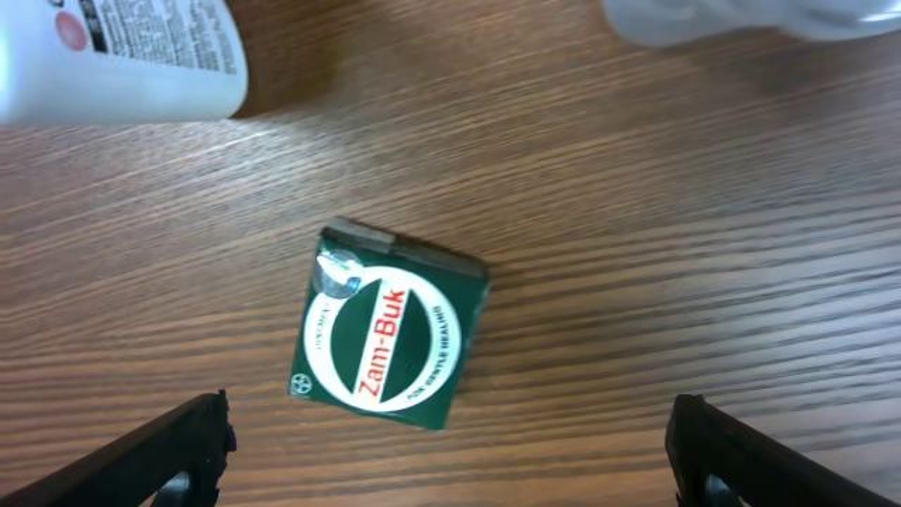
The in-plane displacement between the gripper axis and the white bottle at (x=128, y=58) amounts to 3 inches left and 3 inches up.
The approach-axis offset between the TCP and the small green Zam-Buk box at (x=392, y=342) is 2 inches.
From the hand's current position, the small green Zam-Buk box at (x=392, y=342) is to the left.
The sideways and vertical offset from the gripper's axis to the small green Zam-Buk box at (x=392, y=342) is 1 inch left and 1 inch down.
